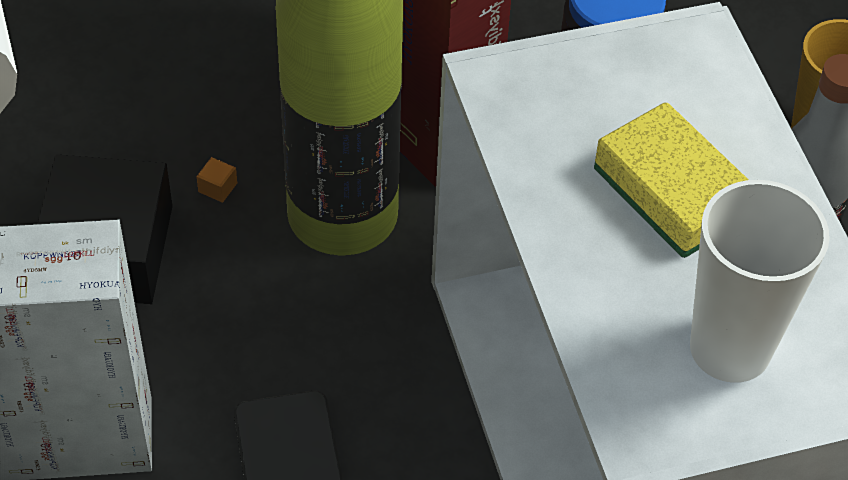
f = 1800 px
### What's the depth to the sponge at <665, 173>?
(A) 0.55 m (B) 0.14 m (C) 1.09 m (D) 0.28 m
C

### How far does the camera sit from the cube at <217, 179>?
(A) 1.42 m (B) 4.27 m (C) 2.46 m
A

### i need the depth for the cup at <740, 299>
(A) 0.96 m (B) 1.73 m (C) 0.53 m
A

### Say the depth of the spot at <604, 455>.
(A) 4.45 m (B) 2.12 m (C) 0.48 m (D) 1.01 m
D

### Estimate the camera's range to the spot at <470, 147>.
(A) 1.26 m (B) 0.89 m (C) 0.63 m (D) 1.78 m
A

